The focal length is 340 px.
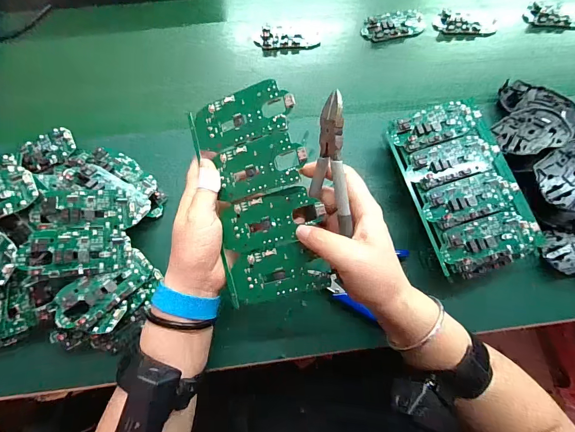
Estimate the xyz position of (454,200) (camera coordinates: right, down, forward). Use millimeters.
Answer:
(185, -17, 379)

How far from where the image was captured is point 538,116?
0.46 meters

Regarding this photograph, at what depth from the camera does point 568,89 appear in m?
0.49

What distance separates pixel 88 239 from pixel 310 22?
43.7 cm

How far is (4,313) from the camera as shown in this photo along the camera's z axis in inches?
13.86

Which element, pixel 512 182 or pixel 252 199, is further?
pixel 512 182

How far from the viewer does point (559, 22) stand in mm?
526

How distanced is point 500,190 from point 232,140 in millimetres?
298

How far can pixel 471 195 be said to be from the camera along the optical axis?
0.38 metres

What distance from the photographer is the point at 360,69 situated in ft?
1.64

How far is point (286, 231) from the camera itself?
309 millimetres

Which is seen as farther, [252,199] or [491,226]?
[491,226]

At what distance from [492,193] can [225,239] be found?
295 mm

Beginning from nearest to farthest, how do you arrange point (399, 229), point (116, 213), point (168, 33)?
point (116, 213) < point (399, 229) < point (168, 33)

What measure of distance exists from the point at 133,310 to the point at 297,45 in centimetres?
41.9

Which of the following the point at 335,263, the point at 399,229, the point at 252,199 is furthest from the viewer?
the point at 399,229

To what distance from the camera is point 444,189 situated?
0.39m

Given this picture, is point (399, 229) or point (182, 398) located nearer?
point (182, 398)

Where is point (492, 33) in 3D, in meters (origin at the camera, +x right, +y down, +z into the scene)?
(0.315, -0.279, 0.525)

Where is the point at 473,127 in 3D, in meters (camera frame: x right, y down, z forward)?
(0.219, -0.104, 0.403)

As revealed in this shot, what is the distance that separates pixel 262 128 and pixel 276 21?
30.9cm

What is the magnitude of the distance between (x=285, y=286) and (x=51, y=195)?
261mm

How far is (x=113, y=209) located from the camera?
37.2 centimetres
